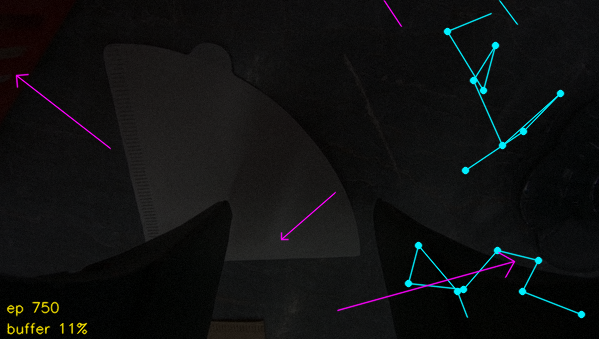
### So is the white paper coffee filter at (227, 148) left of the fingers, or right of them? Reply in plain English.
For the white paper coffee filter at (227, 148), it's left.

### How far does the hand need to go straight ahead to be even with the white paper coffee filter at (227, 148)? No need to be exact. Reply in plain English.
Still 2cm.

